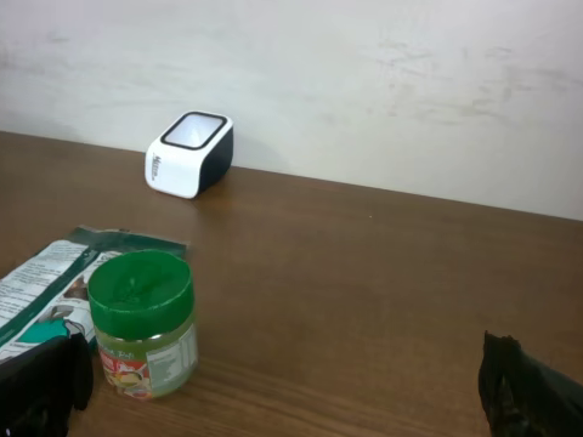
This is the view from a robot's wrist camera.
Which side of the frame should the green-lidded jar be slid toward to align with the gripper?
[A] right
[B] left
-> [A]
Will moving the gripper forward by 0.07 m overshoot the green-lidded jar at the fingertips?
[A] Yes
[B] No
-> [B]
